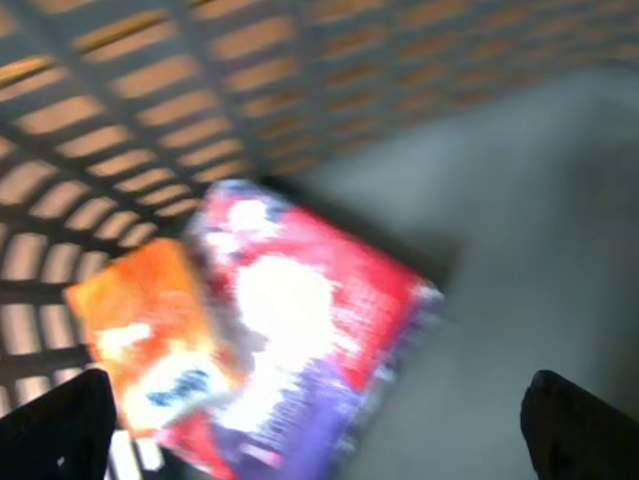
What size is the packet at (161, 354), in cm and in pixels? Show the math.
True size ~ 7.7 cm
Opposite edges: (117, 260), (189, 412)
Size in pixels = sqrt((189 - 117)**2 + (412 - 260)**2) = 168 px
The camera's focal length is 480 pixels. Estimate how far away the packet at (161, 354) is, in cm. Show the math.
Distance = focal length * true size / size in pixels = 480 * 7.7 / 168 = 22.0 cm
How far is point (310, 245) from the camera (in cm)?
23.2
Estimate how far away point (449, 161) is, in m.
0.293
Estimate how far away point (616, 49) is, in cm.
28.0
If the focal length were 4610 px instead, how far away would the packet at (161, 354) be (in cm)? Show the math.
Distance = focal length * true size / size in pixels = 4610 * 7.7 / 168 = 211.3 cm
